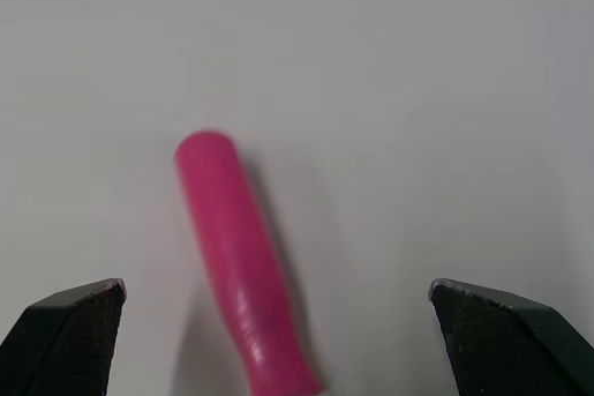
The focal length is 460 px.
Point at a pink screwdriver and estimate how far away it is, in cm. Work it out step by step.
Pixel: (246, 274)
Opposite edges: (236, 344), (293, 325)
Span in pixels = √((293 - 236)² + (344 - 325)²) = 60 px
True span ≈ 1.6 cm
Distance = focal length × true span / span in pixels = 460 × 1.6 / 60 = 12.3 cm
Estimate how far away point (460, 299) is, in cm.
8.9
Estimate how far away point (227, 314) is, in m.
0.119
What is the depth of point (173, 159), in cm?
14.5
